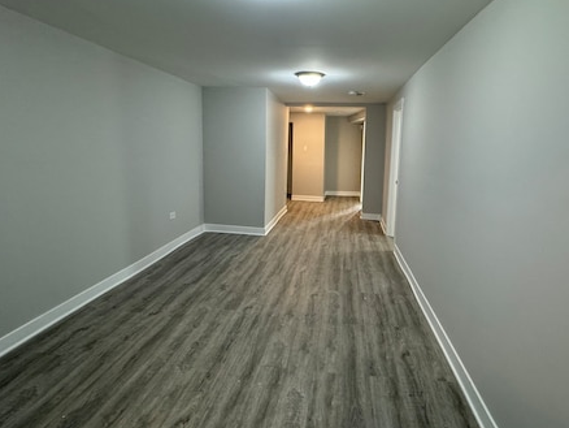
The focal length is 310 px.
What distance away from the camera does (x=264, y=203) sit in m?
5.34

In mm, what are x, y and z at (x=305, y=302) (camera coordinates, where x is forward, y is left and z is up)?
(3233, -250, -870)

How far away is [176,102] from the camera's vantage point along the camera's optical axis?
14.6ft

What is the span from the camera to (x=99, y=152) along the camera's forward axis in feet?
10.6

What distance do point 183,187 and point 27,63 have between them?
8.52ft

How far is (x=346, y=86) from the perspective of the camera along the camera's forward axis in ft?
14.3

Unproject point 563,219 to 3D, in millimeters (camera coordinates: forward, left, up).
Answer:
(1092, -1078, -19)

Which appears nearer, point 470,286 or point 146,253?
point 470,286

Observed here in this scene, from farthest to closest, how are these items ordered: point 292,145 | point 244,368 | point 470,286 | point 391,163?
point 292,145
point 391,163
point 244,368
point 470,286

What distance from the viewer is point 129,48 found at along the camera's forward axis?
3.08 metres

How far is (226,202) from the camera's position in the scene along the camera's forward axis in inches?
217

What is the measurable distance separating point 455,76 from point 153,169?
3.53 meters

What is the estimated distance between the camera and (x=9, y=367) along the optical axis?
2.44 metres

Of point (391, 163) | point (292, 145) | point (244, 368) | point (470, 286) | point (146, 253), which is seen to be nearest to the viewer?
point (470, 286)

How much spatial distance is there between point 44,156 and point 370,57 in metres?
2.91

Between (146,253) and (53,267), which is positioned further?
(146,253)

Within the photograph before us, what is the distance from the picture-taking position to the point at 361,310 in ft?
10.0

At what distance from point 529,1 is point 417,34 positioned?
1.01 meters

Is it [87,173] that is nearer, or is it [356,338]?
[356,338]

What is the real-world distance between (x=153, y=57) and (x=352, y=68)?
6.96 feet

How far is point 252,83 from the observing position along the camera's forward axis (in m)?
4.63

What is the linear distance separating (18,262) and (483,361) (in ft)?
10.6

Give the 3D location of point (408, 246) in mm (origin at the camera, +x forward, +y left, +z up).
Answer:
(3699, -1538, -380)
